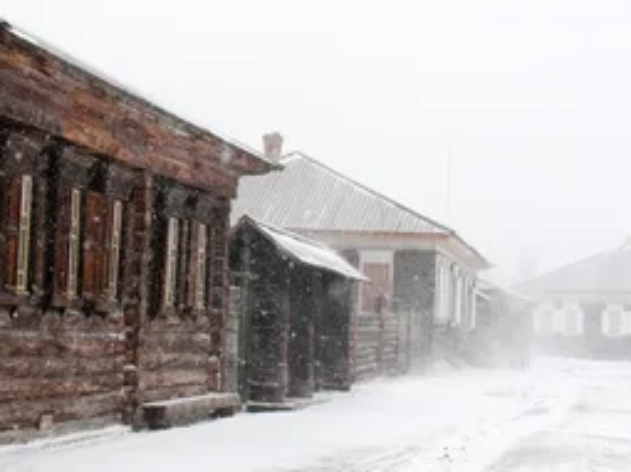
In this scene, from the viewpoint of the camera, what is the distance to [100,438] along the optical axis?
15.0 metres

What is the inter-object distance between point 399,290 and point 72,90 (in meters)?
25.7

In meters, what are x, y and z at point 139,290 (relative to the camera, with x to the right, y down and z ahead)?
(-2.27, 0.71, 16.49)

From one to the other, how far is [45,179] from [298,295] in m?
10.4

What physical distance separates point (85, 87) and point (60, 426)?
385 centimetres

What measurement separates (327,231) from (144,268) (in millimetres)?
22552

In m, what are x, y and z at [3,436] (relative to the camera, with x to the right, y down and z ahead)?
(-3.19, 2.06, 13.15)

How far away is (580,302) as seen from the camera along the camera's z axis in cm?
7047

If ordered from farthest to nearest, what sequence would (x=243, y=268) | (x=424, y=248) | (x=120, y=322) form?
(x=424, y=248) > (x=243, y=268) > (x=120, y=322)

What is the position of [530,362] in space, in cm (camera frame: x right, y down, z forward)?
(940, 552, 5418)

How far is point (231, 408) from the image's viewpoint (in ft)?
63.8

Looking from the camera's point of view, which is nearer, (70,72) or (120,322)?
(70,72)

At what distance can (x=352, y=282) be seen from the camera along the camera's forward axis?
27.2m

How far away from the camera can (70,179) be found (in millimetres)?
14578

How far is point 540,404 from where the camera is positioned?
2502 cm

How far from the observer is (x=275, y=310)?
22.0m

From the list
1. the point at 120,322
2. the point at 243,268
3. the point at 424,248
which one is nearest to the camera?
the point at 120,322

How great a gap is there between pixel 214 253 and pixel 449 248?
22.5m

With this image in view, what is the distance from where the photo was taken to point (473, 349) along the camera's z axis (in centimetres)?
4756

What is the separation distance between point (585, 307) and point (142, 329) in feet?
185

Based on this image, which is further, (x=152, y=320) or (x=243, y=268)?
(x=243, y=268)

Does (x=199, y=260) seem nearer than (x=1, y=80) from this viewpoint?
No

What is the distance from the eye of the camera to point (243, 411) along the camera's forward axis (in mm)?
20644
